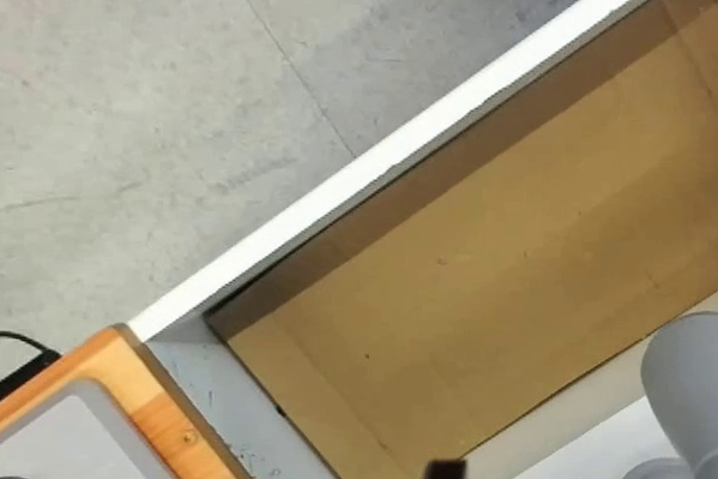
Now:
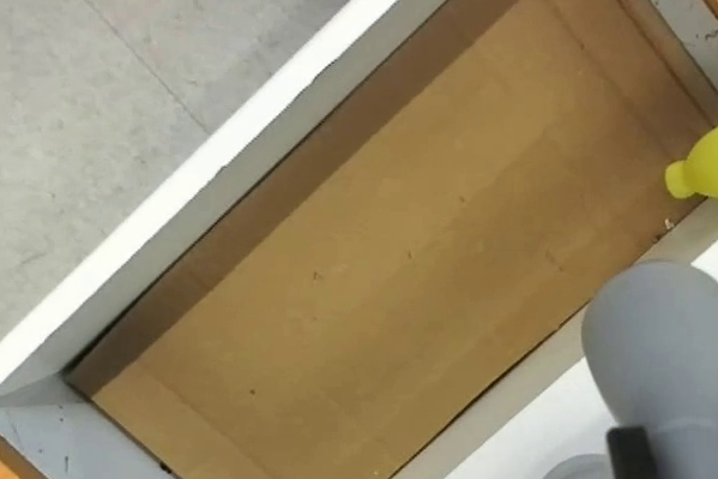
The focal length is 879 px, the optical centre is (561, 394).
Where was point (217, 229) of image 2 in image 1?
[361, 208]
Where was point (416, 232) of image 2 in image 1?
[534, 235]
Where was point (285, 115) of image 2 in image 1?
[452, 125]
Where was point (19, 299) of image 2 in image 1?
[112, 223]
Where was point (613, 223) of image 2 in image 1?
[709, 251]
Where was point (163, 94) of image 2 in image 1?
[274, 49]
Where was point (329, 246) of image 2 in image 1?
[456, 237]
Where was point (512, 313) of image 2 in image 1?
[606, 318]
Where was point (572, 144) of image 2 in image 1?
[685, 176]
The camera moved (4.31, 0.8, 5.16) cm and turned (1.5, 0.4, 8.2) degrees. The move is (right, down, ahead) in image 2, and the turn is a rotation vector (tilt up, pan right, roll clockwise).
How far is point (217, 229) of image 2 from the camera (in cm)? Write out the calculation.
In image 1: (361, 208)
Lens distortion: small
With the camera's turn undone = (361, 208) rotated by (-1.5, -0.4, -8.2) degrees = (333, 262)
Parallax in x = 333 - 217 = 116 px
Pixels from centre = 333 - 561 = -228 px
Depth = (focal length × move right - pixels from centre × move ahead) / parallax = (879 × 4.31 - (-228) × 5.16) / 116 = (3788.49 - (-1176.48)) / 116 = 4964.97 / 116 = 42.8 cm
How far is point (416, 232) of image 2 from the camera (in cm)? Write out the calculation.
In image 1: (534, 235)
Lens distortion: small
With the camera's turn undone = (534, 235) rotated by (-1.5, -0.4, -8.2) degrees = (507, 264)
Parallax in x = 507 - 416 = 91 px
Pixels from centre = 507 - 561 = -54 px
Depth = (focal length × move right - pixels from centre × move ahead) / parallax = (879 × 4.31 - (-54) × 5.16) / 91 = (3788.49 - (-278.64)) / 91 = 4067.13 / 91 = 44.7 cm
